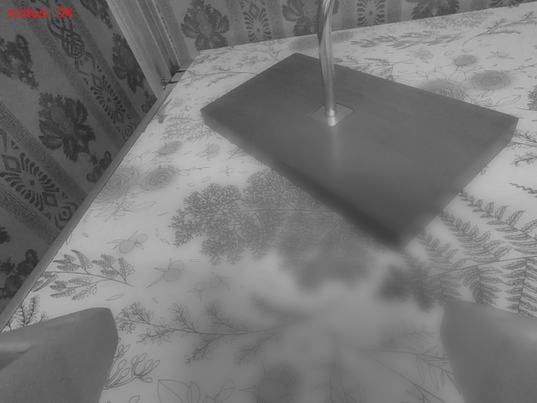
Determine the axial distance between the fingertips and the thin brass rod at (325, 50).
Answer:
To be level with the thin brass rod at (325, 50), the gripper must still advance 6.4 inches.
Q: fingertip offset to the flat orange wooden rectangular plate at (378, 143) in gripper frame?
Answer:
To touch the flat orange wooden rectangular plate at (378, 143), the robot must shift its gripper 2.7 inches right, 0.5 inches up and 5.6 inches forward.
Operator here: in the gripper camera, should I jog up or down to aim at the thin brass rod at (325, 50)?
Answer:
To be aimed dead at the thin brass rod at (325, 50), I should move in my camera view up.
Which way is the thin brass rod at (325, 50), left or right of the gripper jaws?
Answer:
With respect to the fingers, the thin brass rod at (325, 50) is located on the right.
